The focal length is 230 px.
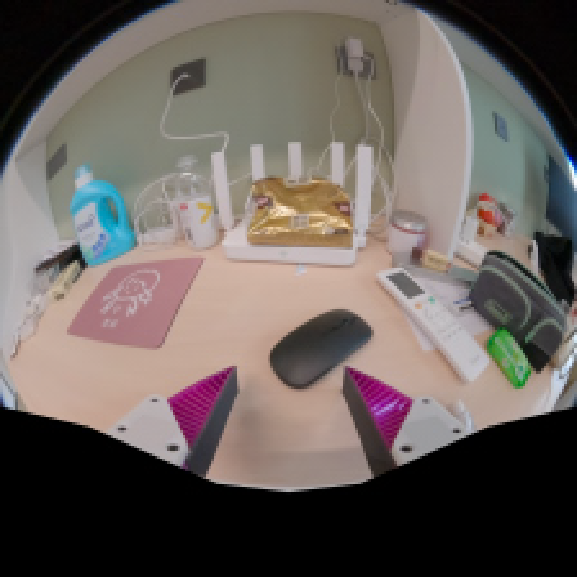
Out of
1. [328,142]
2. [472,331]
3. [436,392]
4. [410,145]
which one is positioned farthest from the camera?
[328,142]

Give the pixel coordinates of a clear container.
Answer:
(184,212)

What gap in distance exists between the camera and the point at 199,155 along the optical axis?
41.9cm

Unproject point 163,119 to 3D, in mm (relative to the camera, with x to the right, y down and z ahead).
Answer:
(-294, -393, 346)

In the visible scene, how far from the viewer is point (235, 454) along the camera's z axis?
144mm

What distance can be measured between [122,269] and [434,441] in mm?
552

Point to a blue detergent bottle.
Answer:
[101,215]

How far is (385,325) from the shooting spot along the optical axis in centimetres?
24.6

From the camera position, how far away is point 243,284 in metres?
0.324

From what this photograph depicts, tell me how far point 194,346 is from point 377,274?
25.3cm

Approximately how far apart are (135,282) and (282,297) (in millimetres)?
284

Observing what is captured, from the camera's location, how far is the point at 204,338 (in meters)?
0.247

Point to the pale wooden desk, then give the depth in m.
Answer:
(258, 323), 0.263 m

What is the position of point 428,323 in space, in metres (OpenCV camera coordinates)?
(0.158, 0.040, 0.217)

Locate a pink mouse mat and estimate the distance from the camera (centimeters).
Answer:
[137,297], 31.2 centimeters

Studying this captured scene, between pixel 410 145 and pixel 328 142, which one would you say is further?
pixel 328 142

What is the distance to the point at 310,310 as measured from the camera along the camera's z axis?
0.904 ft

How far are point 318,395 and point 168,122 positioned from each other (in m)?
0.594

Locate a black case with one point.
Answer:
(519,292)

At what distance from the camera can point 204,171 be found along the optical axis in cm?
44.4

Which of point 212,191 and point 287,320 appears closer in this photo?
point 287,320

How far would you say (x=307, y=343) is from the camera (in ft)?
0.694

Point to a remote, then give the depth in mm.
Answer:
[431, 318], 221 mm
